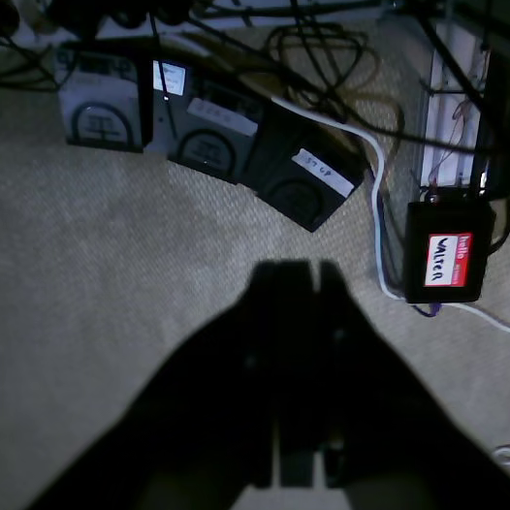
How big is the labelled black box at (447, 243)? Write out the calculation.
Physical size ~ 12.3 cm
Endpoints: (443, 301), (452, 191)
Size in the image = sqrt((452 - 443)**2 + (301 - 191)**2) = 110 px
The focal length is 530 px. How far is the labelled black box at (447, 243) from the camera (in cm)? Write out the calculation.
Depth = focal length * physical size / size in the image = 530 * 12.3 / 110 = 59.3 cm
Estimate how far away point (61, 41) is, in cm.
44.7
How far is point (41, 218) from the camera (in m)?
0.615
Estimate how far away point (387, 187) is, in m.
0.593
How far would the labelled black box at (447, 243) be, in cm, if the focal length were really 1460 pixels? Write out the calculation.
Depth = focal length * physical size / size in the image = 1460 * 12.3 / 110 = 163.3 cm
